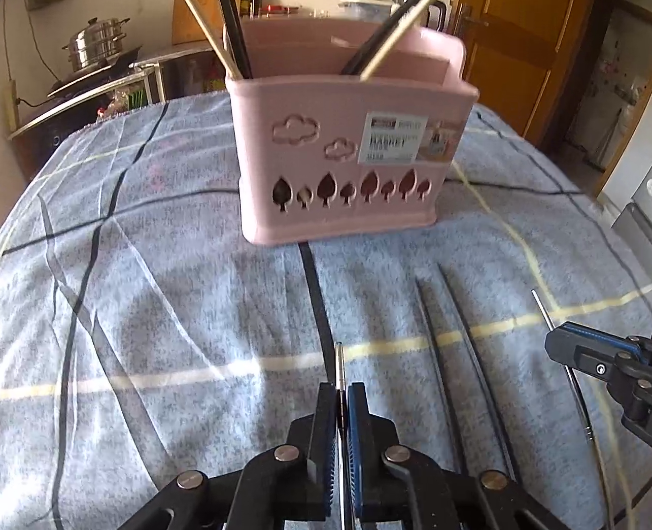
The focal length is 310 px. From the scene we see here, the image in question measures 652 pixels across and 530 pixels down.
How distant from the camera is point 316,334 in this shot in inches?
6.34

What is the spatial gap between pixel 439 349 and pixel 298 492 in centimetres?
11.8

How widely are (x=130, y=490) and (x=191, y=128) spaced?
0.365 m

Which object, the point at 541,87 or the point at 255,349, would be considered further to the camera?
the point at 541,87

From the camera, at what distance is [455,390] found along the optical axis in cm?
14.2

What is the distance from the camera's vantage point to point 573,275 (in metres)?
0.204

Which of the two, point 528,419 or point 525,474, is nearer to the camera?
point 525,474

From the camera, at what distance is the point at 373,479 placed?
2.55 inches

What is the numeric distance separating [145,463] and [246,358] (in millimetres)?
76

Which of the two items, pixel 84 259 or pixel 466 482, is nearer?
pixel 466 482

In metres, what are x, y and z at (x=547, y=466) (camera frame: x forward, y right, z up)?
(0.110, 0.120, -0.104)

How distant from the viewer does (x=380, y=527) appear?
0.097 meters

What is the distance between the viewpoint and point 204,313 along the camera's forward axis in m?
0.164

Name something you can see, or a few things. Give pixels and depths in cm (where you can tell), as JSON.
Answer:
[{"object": "blue plaid cloth", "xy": [144, 311], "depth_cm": 16.2}, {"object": "steel pot", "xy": [93, 44]}, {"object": "metal chopstick", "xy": [340, 362]}, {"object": "pink utensil basket", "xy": [342, 158], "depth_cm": 17.6}]

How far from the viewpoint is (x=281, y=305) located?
0.171 metres

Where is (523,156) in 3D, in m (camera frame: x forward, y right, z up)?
(0.355, 0.269, 0.164)

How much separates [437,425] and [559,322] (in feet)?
0.417

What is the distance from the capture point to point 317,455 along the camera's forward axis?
7.4 cm
